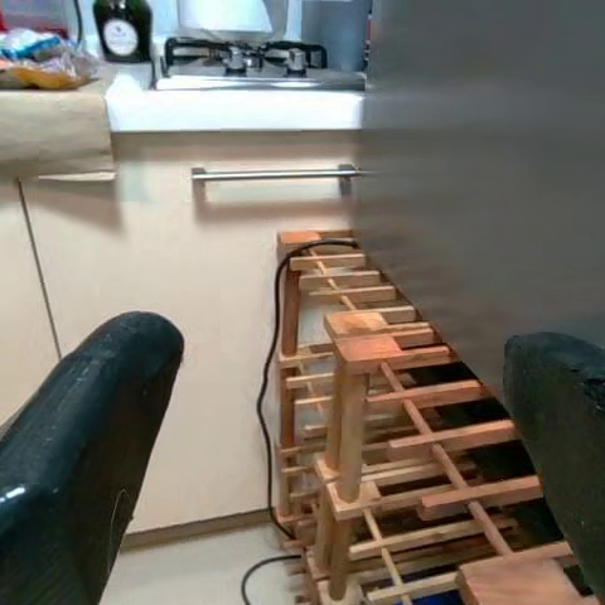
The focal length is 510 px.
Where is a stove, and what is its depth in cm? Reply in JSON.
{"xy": [188, 53], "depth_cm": 77.1}
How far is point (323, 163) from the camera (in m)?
0.643
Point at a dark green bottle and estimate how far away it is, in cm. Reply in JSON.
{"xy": [122, 19], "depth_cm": 87.2}
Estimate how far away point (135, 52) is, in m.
0.902
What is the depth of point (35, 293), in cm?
63.0
